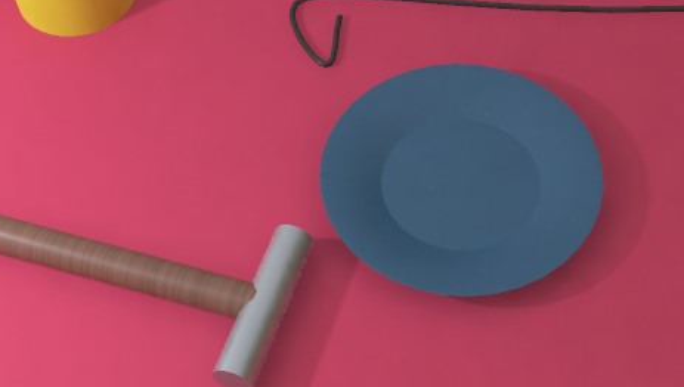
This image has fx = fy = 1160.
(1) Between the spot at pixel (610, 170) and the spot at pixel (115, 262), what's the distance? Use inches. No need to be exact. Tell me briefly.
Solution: ~14in
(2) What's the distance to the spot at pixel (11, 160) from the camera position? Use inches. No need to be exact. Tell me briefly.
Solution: About 33in.
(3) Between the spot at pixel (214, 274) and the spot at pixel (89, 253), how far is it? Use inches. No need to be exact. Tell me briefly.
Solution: They're about 3in apart.
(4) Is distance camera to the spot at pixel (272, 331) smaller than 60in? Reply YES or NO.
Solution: YES
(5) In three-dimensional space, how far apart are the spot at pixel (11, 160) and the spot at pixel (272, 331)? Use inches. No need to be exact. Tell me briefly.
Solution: Straight line: 10in.
